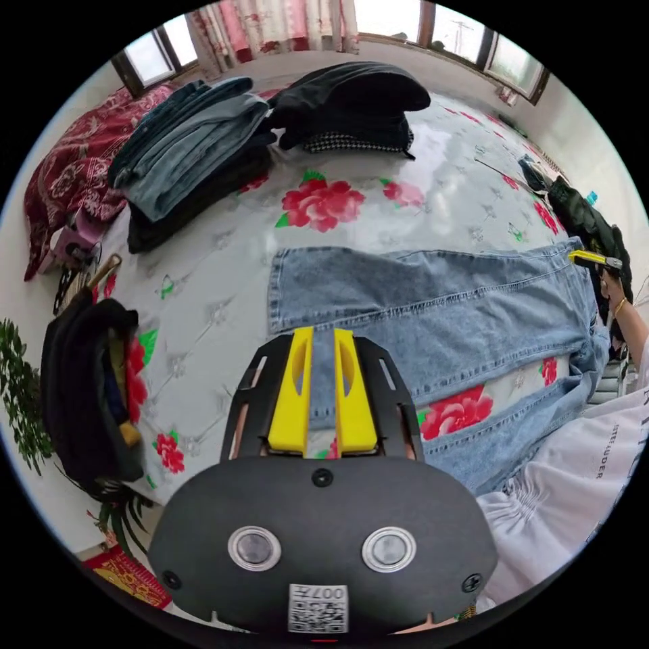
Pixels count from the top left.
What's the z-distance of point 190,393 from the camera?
45.2 cm
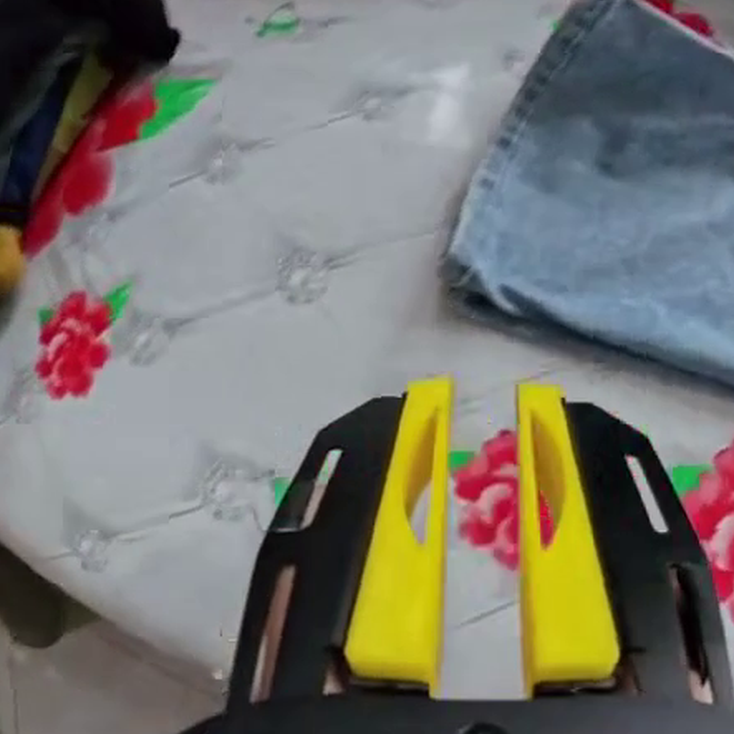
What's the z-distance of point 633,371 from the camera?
45.0 cm
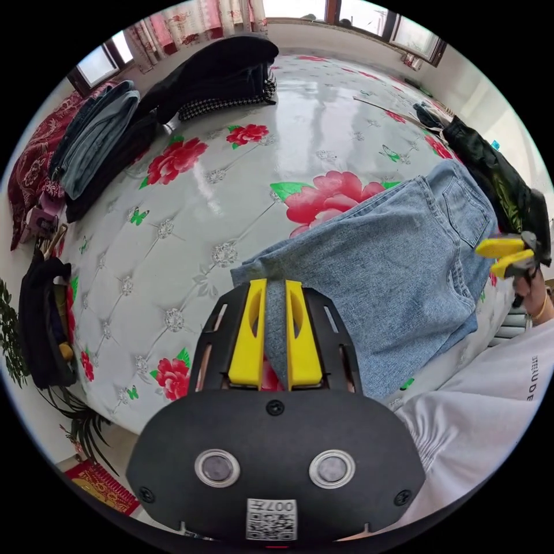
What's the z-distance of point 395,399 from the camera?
30.3 cm
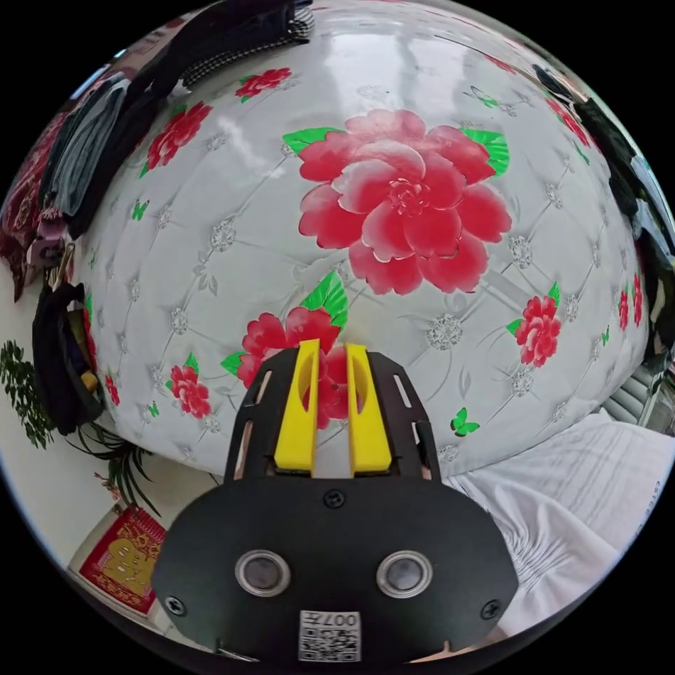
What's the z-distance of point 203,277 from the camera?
33.0 cm
